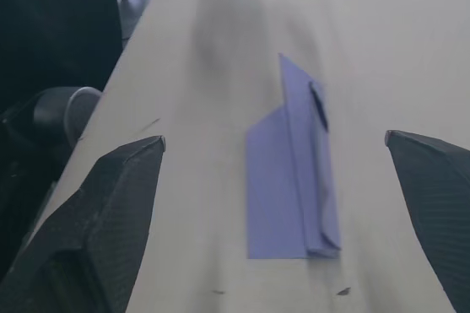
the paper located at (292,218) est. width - 5.0 centimeters
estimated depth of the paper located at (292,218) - 17.8 centimeters
